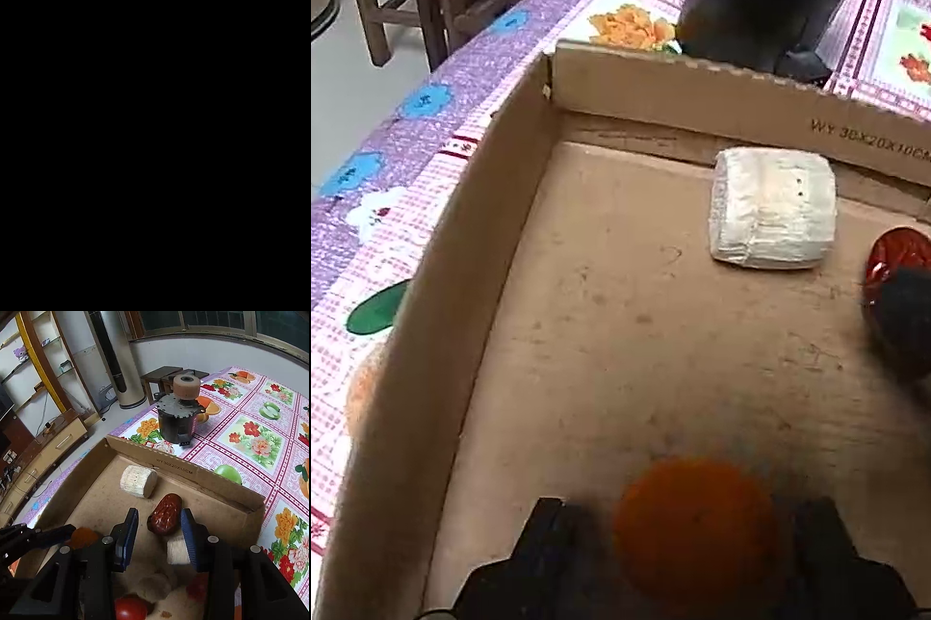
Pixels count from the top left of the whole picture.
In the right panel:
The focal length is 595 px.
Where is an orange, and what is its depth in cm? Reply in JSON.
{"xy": [696, 534], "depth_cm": 10.9}
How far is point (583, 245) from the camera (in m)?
0.165
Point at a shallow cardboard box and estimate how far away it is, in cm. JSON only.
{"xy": [482, 269], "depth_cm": 14.2}
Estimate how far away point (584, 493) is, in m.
0.135
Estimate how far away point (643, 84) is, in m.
0.158
